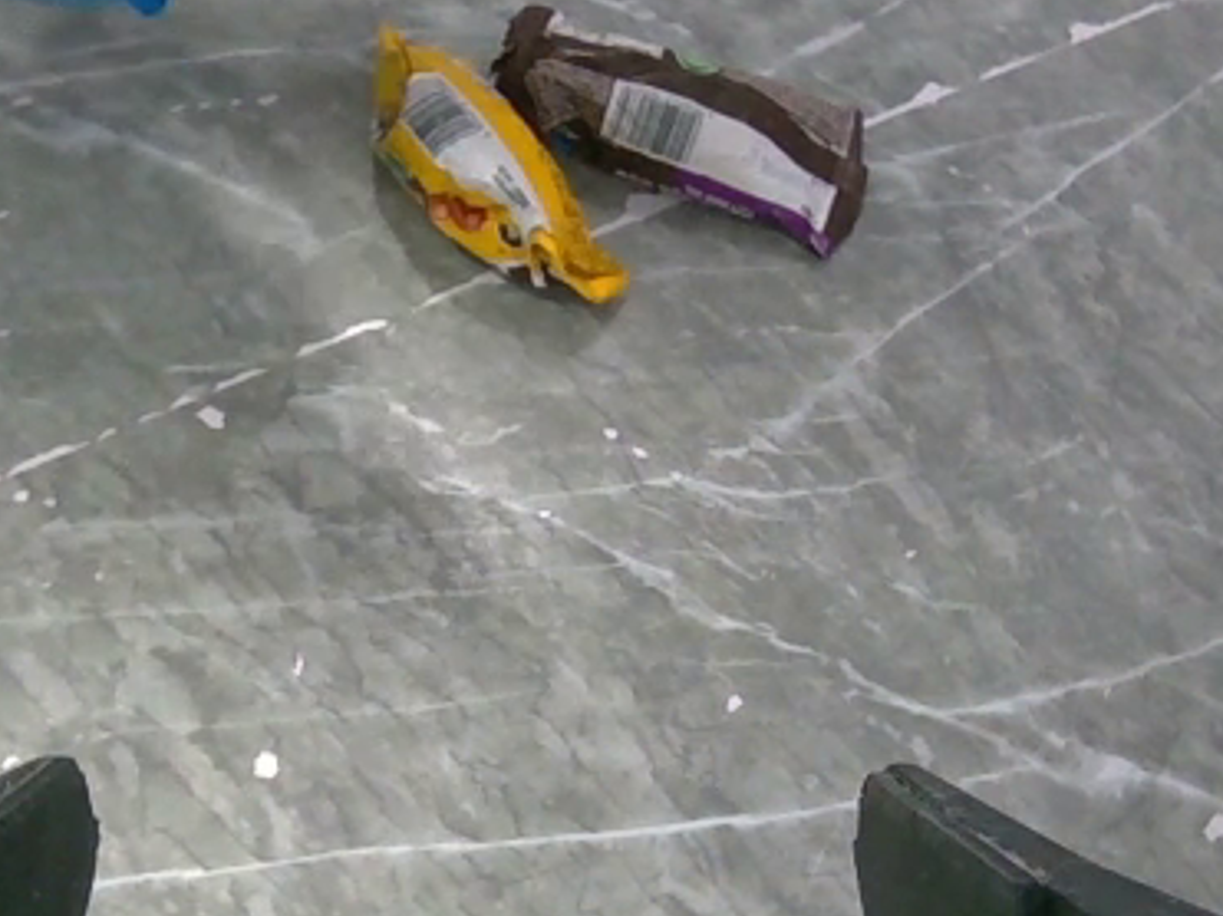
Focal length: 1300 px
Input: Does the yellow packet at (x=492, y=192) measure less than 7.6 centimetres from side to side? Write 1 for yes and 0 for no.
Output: 1
